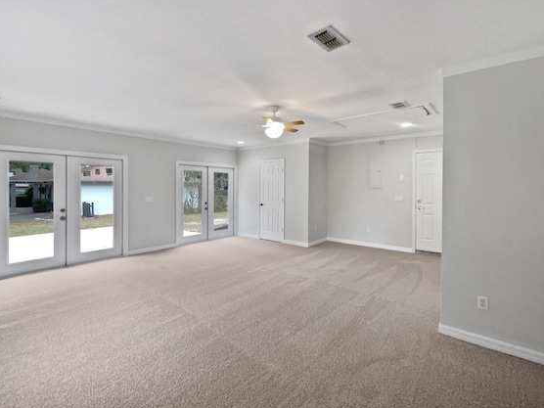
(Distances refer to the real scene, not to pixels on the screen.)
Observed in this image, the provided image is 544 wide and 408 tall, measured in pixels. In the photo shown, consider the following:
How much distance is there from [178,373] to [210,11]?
8.64 feet

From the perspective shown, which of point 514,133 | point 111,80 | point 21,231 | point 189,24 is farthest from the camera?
point 21,231

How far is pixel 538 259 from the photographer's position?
2.12m

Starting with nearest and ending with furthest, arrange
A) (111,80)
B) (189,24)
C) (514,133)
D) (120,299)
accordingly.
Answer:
(189,24) → (514,133) → (111,80) → (120,299)

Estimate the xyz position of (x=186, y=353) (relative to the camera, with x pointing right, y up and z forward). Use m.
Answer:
(-0.74, -1.30, 2.32)

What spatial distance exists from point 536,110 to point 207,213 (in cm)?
640

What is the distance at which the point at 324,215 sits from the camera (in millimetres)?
6817

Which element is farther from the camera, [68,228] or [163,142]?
[163,142]

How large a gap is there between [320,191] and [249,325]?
447cm

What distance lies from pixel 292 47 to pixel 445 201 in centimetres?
205

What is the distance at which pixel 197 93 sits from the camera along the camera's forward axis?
322 centimetres

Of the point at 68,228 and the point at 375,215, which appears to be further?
the point at 375,215

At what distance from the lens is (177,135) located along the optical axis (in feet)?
19.1

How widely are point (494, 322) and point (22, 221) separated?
6477 millimetres

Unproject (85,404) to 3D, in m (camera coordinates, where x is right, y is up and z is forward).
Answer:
(-1.24, -1.33, 1.79)

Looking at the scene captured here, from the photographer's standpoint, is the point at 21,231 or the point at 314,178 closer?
the point at 21,231

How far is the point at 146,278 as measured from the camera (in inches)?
165

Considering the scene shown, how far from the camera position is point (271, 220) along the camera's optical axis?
7.03m

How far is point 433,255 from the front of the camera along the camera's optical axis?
17.5 feet

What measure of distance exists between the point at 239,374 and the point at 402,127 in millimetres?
4955

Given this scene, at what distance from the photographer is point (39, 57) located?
7.86 feet

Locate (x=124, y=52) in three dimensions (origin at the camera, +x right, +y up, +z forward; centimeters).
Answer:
(-127, 131, 227)

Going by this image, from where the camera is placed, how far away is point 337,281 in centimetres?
397
